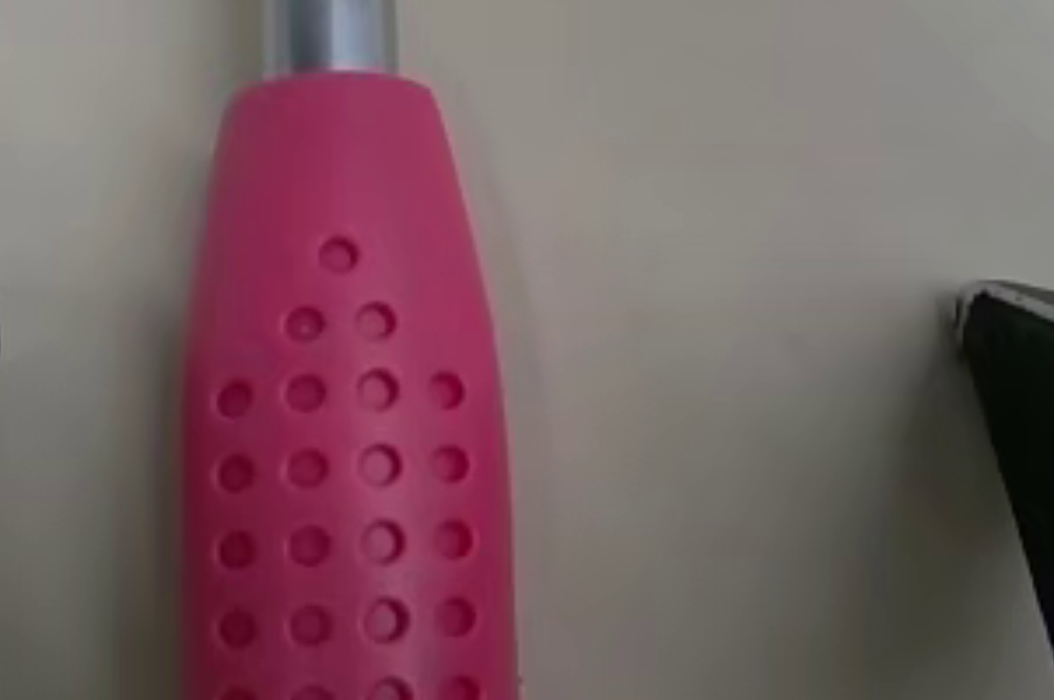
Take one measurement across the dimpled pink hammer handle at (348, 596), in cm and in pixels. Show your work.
Real size ≈ 2.0 cm
Endpoints: (185, 603), (511, 591)
Size in the image = √((511 - 185)² + (603 - 591)²) = 326 px
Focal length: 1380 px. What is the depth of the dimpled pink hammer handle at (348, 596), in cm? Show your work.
Distance from the camera = focal length · real size / size in the image = 1380 · 2.0 / 326 = 8.5 cm
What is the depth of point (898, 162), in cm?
9.9
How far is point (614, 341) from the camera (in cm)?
9.6
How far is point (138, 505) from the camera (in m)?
0.095
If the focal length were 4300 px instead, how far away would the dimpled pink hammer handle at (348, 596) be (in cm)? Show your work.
Distance from the camera = focal length · real size / size in the image = 4300 · 2.0 / 326 = 26.4 cm
